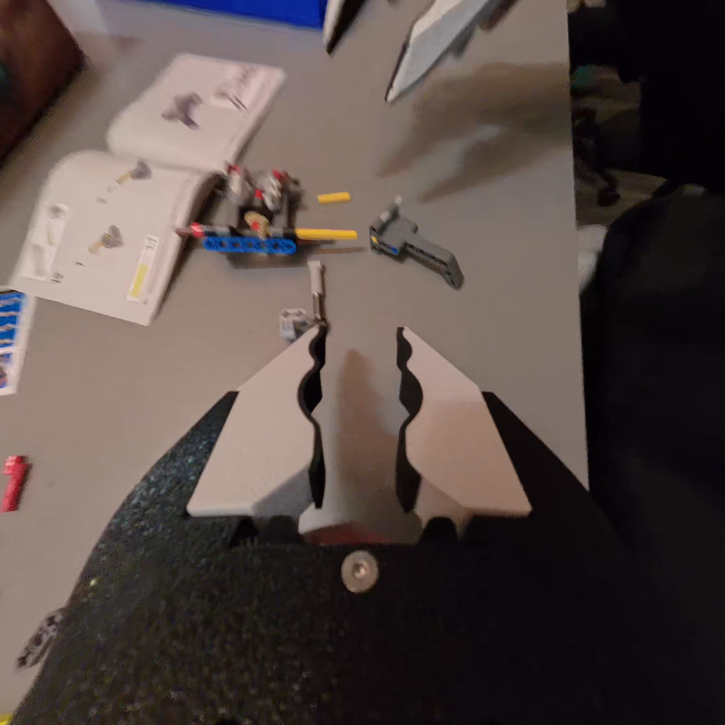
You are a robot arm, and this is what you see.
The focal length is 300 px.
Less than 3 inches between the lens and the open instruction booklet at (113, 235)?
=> No
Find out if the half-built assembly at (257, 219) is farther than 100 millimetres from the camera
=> Yes
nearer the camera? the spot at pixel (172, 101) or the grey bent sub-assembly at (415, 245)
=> The grey bent sub-assembly at (415, 245) is closest.
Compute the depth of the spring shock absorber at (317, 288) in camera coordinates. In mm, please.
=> The depth is 196 millimetres.
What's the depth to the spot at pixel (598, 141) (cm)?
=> Estimated at 34.8 centimetres.
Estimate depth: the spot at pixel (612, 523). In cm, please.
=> That's 15.7 centimetres.
